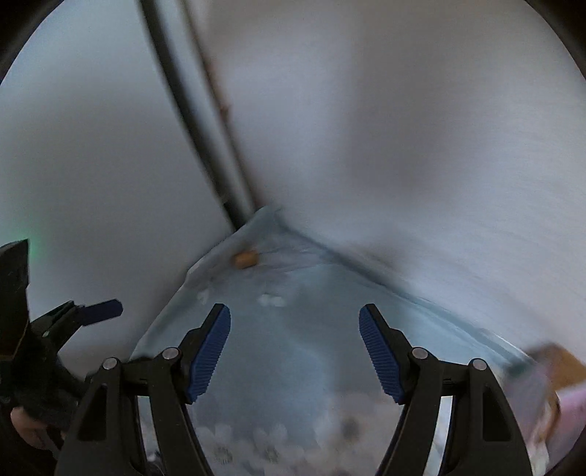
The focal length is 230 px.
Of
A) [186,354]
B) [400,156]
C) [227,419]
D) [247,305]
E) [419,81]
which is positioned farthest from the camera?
[247,305]

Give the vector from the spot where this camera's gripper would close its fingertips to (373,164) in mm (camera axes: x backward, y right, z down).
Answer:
(-49, 70, -108)

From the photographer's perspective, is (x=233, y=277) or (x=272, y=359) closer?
(x=272, y=359)

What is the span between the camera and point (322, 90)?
0.522 ft

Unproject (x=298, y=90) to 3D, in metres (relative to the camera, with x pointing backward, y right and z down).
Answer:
(-0.174, 0.006, -0.144)

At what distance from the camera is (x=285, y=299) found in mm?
303

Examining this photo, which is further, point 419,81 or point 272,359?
point 272,359

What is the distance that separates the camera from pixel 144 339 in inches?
11.47

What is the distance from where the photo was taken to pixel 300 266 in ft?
1.09

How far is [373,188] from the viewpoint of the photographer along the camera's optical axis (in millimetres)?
198

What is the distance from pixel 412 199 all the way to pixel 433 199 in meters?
0.02

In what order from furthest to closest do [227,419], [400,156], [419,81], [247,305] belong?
1. [247,305]
2. [227,419]
3. [400,156]
4. [419,81]

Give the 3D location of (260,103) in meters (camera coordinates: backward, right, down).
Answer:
(-0.215, -0.036, -0.160)

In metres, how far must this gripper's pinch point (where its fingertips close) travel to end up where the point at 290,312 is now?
0.17

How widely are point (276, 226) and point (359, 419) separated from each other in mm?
317

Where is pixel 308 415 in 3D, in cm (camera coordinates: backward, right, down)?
(-19.9, 1.9, 18.9)

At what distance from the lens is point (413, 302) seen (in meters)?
0.26

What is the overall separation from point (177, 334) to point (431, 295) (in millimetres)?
355

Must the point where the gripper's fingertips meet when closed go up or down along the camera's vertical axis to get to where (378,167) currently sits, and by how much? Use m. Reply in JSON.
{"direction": "up", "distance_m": 0.105}

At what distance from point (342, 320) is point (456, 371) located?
0.21 m

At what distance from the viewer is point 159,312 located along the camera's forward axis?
0.33m

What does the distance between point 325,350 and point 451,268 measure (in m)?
0.17

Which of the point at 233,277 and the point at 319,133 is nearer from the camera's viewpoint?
the point at 319,133

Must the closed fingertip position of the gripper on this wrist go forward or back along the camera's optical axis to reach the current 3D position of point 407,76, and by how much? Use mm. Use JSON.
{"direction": "back", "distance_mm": 25}

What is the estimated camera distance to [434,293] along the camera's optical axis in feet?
0.72

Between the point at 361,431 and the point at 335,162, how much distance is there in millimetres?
287

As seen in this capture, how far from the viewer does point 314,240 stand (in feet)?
1.08
